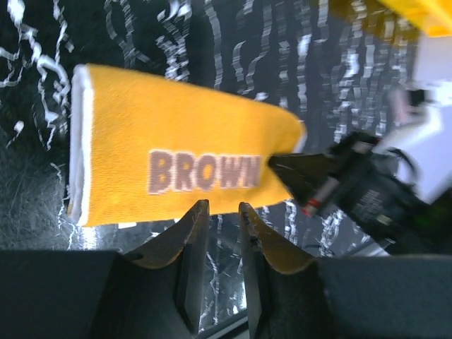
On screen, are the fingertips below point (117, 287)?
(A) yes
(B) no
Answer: B
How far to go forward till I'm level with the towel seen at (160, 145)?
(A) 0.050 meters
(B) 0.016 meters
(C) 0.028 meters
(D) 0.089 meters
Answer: D
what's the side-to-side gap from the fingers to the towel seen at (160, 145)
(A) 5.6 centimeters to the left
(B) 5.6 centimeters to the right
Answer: A
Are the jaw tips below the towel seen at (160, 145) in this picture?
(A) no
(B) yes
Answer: B
